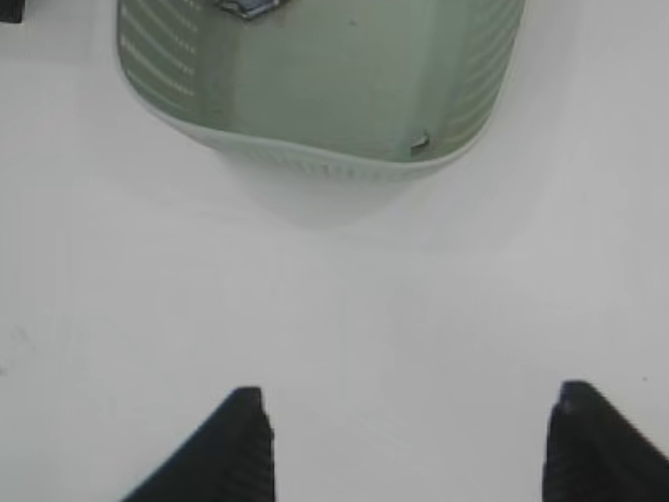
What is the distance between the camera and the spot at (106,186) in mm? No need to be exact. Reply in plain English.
Depth: 402 millimeters.
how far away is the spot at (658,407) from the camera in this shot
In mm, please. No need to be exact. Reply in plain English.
Depth: 383 millimeters.
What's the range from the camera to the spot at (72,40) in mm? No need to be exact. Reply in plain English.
Close to 412 millimeters.
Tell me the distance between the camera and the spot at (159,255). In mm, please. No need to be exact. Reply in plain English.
Close to 398 millimeters.
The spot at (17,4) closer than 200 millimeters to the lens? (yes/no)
no
